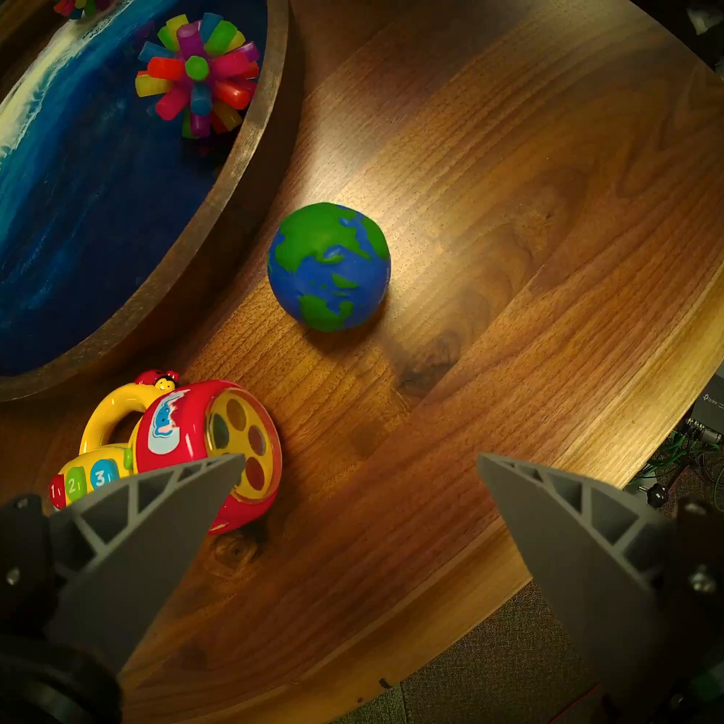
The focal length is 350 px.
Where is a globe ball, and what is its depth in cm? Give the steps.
Location: (328, 268)
Endpoints: (271, 245), (387, 290)
Size in the image = sqrt((387 - 271)^2 + (290 - 245)^2) = 124 px
True size: about 6.0 cm
Distance = focal length * true size / size in the image = 350 * 6.0 / 124 = 16.9 cm
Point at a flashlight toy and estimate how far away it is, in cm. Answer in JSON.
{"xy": [195, 445], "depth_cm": 14.7}
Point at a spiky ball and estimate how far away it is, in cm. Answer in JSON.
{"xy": [200, 75], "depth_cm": 16.4}
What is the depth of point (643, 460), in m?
0.199
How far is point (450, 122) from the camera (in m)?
0.214
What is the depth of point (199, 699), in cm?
22.4
